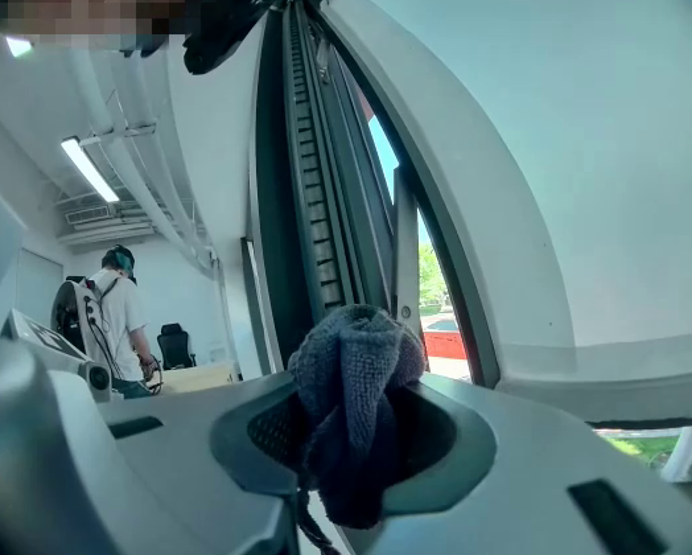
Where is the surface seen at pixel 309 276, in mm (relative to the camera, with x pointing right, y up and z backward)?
(-25, 0, -138)

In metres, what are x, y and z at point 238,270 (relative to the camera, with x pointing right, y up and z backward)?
(-1.277, 0.081, -2.234)

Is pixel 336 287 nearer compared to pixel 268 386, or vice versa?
pixel 268 386

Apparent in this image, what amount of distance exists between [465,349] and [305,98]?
304 mm

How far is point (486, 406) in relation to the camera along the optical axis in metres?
0.057

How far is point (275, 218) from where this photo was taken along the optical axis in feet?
0.504

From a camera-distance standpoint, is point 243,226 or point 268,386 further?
point 243,226

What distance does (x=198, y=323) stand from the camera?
259.1cm

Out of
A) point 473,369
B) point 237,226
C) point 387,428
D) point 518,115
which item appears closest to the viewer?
point 387,428

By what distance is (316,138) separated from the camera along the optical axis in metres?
0.143

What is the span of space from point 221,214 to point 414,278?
141.3 centimetres

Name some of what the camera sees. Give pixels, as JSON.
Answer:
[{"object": "ceiling lamp", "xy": [93, 168]}, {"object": "white shirt", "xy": [112, 312]}]

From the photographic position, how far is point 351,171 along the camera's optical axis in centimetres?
15.3

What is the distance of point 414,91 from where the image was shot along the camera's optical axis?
189mm

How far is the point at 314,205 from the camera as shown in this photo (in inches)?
5.45

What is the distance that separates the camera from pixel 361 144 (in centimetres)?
22.2

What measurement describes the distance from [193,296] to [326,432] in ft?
11.217

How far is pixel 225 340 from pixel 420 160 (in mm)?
3317
